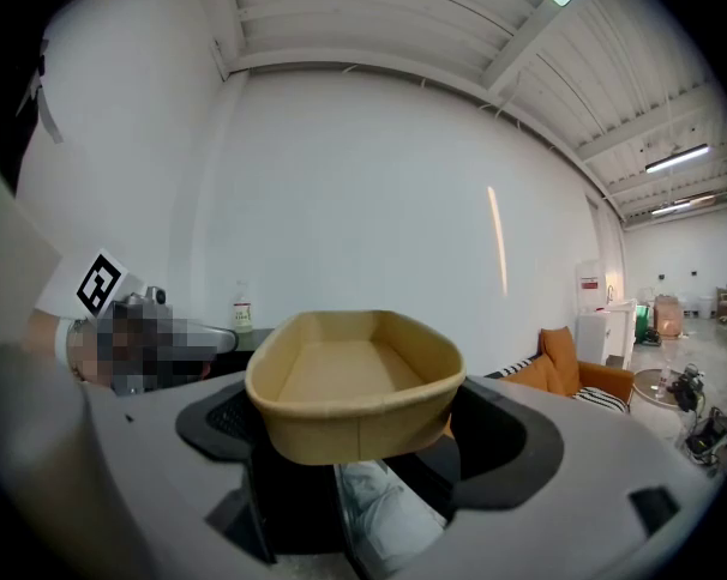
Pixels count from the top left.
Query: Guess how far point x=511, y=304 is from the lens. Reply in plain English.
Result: The distance between the lens and point x=511, y=304 is 37.3 in.
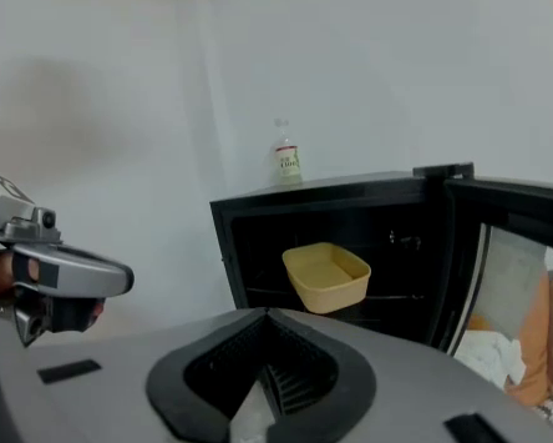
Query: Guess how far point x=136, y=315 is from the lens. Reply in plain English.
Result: The distance between the lens and point x=136, y=315 is 17.7 in.
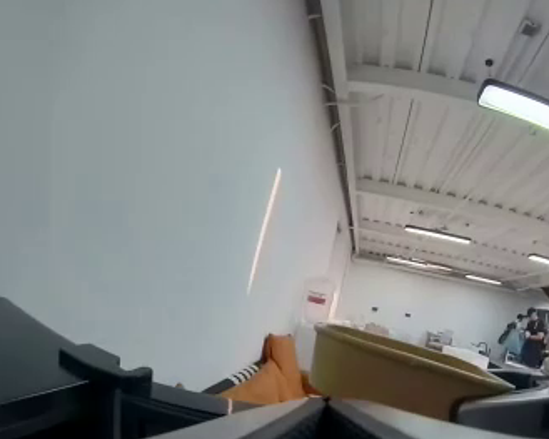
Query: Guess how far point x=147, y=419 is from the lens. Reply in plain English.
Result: The distance between the lens and point x=147, y=419 is 7.2 in.
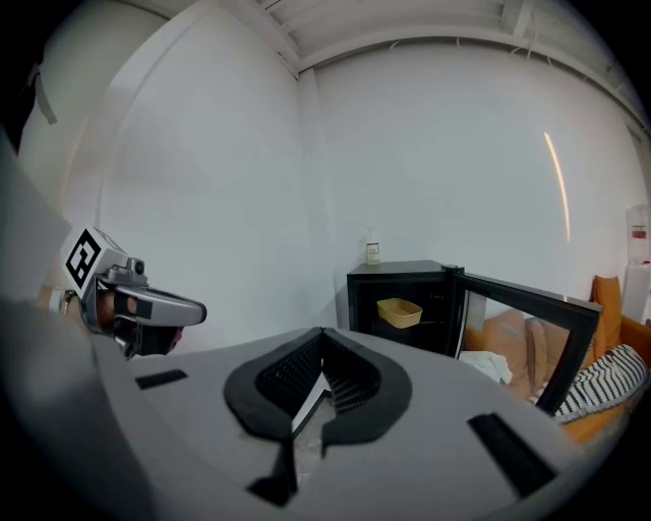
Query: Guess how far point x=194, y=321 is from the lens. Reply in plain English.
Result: The distance between the lens and point x=194, y=321 is 5.3 in.
